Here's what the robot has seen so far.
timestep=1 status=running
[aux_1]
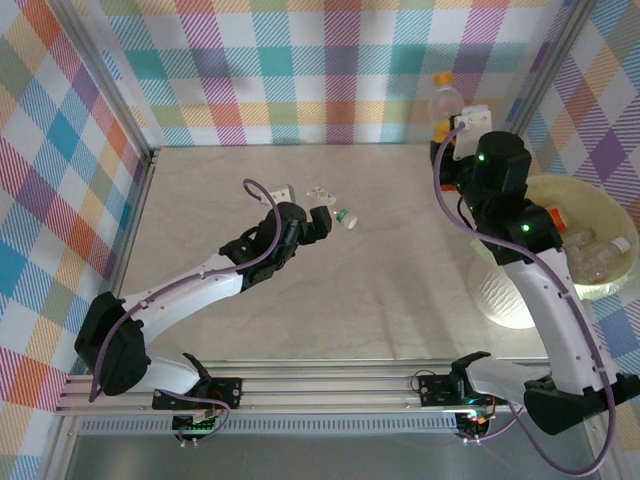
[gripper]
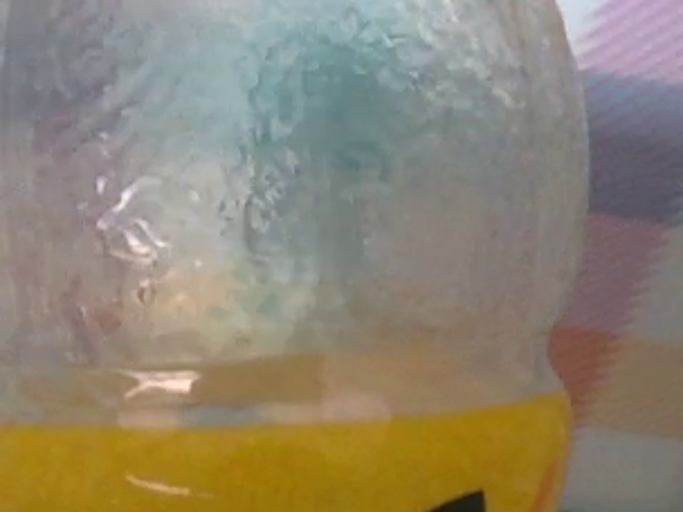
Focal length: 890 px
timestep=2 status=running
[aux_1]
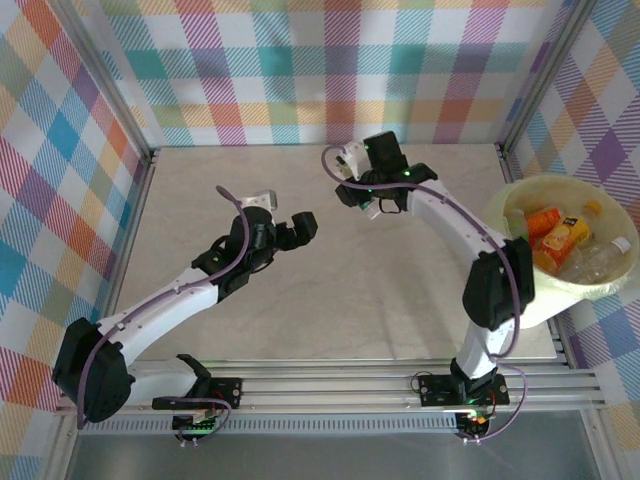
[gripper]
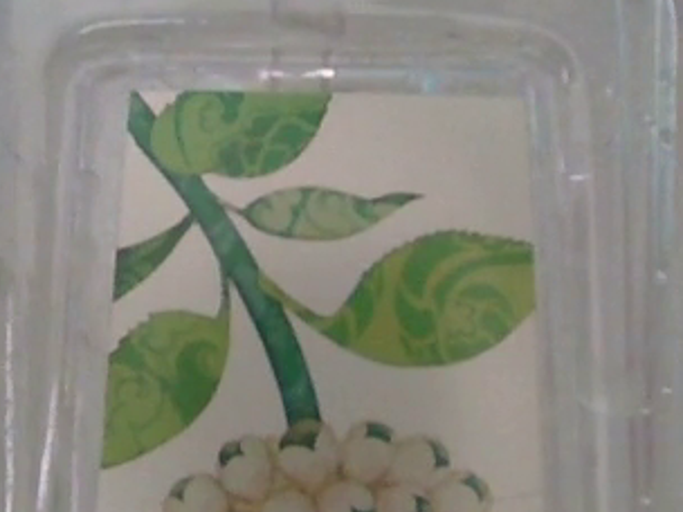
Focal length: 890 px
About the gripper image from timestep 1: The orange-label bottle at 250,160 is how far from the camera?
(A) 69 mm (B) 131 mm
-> (A)
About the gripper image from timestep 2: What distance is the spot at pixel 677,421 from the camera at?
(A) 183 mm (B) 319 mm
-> (B)
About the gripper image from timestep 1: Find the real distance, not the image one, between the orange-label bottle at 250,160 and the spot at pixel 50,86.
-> 18 mm
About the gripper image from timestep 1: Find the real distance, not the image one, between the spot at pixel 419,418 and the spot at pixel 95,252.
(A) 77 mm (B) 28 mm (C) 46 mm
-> (B)
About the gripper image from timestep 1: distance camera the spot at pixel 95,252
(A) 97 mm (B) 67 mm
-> (B)
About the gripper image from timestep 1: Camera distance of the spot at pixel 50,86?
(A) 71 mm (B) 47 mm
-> (A)
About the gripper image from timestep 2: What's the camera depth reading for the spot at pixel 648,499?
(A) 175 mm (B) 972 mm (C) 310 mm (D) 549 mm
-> (C)
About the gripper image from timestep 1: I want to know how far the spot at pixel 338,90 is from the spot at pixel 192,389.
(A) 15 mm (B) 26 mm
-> (B)
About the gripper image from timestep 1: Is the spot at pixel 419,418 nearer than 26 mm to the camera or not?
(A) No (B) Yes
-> (A)
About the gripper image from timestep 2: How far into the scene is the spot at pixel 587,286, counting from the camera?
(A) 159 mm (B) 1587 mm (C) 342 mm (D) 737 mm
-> (C)
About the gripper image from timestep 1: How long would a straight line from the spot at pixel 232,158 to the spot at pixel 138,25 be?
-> 14 mm
